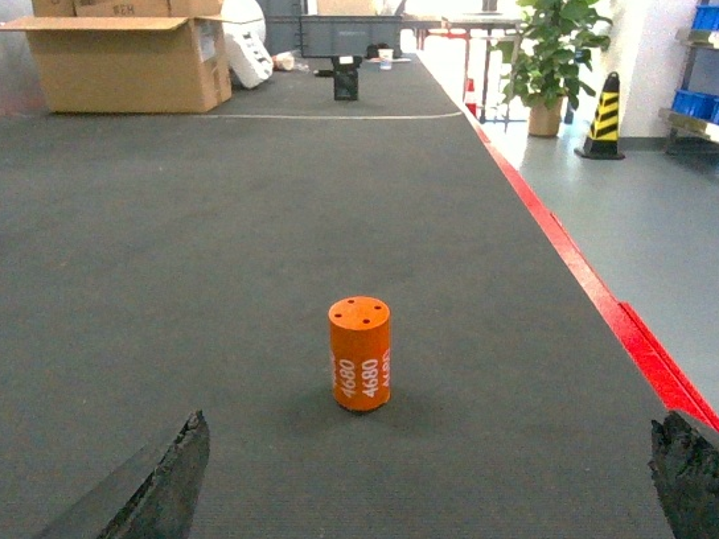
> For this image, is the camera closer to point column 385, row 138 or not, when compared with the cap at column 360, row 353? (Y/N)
N
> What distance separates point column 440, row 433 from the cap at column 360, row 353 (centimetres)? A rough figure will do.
8 centimetres
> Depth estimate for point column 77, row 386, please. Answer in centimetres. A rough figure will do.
44 centimetres
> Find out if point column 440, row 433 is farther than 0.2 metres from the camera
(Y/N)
Y
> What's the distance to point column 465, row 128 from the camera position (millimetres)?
1291 millimetres
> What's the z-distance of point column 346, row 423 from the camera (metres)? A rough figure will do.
0.39 metres
